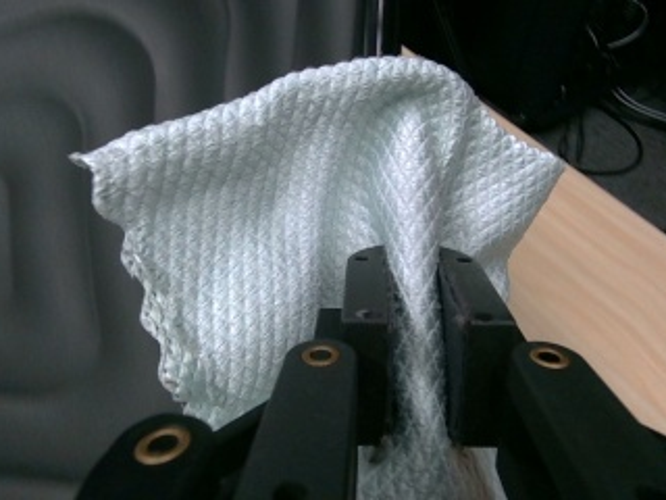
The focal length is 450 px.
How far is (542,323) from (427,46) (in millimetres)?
1298

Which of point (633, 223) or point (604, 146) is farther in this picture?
point (604, 146)

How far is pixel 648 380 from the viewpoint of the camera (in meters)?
0.25

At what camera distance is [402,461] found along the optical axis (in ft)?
0.27

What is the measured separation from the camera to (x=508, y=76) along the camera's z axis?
125.5cm

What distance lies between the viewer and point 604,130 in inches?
53.75

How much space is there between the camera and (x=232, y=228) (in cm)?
11.4

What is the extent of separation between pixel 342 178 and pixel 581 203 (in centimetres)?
27.8

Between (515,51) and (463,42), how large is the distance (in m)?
0.18

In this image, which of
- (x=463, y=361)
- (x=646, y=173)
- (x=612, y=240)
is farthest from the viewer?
(x=646, y=173)

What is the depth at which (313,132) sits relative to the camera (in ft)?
0.37

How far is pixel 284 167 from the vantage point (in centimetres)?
11.5

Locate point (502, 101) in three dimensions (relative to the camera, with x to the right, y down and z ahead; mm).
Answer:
(506, -444, 1313)

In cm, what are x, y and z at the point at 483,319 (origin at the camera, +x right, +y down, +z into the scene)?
(2.6, 1.2, 7.5)

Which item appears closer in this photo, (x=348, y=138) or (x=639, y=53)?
(x=348, y=138)

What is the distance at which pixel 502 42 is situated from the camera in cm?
121.7

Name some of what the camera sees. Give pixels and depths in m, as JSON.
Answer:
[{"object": "pale waffle-weave cloth", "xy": [319, 219], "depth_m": 0.123}]

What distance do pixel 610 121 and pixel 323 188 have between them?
5.264 feet
